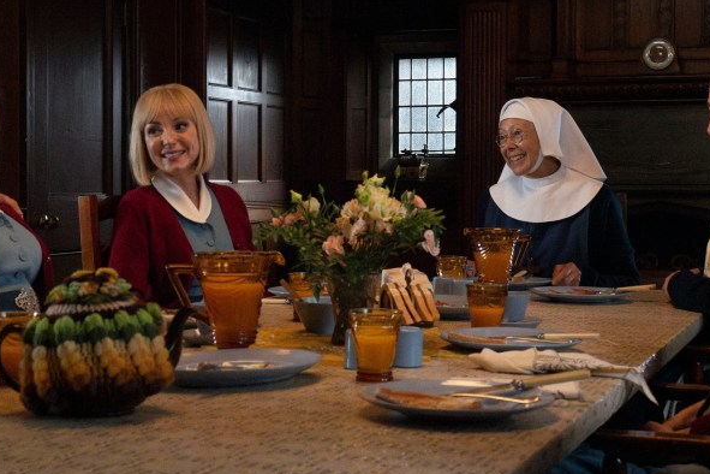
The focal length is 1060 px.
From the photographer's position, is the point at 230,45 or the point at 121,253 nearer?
the point at 121,253

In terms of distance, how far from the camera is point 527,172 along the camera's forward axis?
4.02 m

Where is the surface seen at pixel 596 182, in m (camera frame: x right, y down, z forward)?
(0.88, -0.20, 3.85)

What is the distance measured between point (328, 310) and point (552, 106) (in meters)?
2.11

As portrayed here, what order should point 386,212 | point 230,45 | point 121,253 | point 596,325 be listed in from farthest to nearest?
point 230,45 → point 121,253 → point 596,325 → point 386,212

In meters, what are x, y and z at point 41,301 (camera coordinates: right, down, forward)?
(-0.78, 0.16, 2.67)

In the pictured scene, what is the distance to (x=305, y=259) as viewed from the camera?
2034 millimetres

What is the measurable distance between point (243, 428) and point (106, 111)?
164 inches

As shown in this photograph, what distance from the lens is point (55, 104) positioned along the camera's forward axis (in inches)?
192

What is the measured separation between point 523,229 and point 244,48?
141 inches

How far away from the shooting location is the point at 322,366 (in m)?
1.80

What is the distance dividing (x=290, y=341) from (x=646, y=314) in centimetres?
100

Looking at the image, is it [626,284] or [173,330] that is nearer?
[173,330]

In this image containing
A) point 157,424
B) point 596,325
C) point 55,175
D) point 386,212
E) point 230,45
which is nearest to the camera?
point 157,424

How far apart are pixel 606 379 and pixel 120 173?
404 cm

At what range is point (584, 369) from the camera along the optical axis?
1.64 m

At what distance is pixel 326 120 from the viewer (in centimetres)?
812

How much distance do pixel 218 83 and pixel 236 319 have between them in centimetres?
480

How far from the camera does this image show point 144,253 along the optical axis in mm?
3127

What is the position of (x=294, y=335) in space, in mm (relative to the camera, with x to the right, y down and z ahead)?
(-122, 200, 2177)

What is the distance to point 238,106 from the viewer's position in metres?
6.87

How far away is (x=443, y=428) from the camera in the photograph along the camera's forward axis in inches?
52.0

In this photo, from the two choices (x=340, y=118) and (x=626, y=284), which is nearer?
(x=626, y=284)
